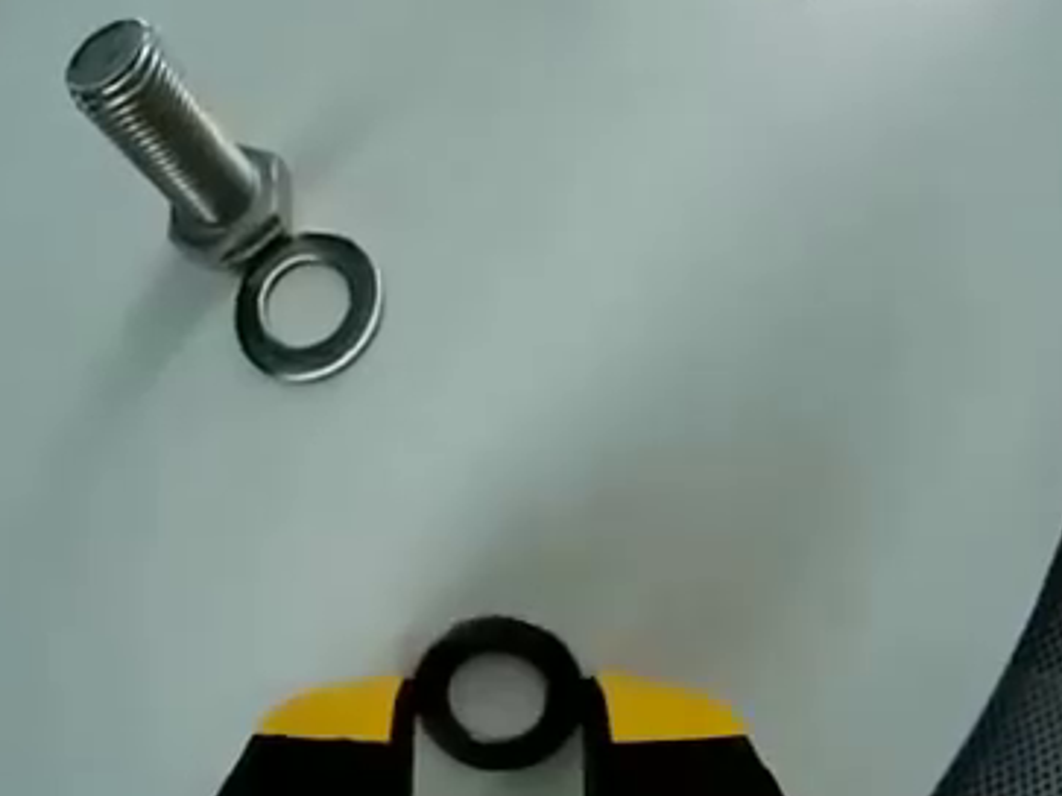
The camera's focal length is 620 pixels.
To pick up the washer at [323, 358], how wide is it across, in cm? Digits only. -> 3.6
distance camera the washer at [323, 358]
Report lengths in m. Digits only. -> 0.136
